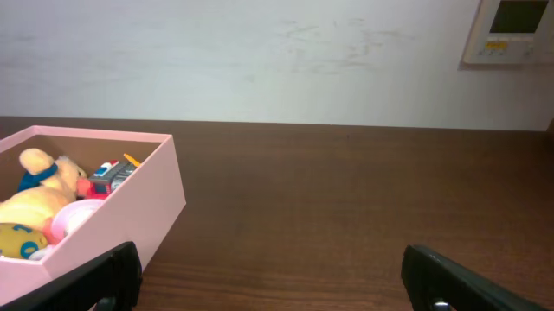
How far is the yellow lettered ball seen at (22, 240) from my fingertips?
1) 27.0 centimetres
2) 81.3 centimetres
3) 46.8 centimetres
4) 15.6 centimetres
1
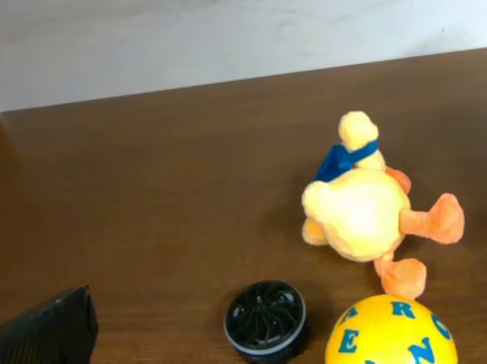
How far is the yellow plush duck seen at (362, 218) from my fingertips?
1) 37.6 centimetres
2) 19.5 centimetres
2
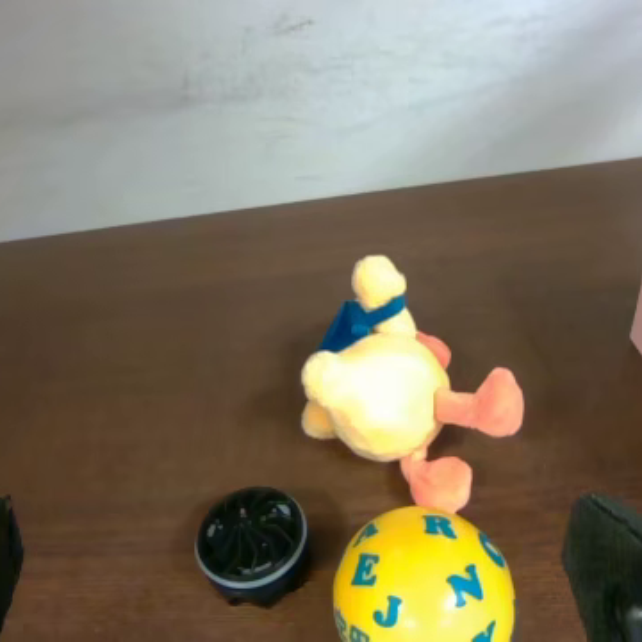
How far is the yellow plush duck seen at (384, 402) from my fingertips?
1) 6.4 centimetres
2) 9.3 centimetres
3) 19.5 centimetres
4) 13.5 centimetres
3
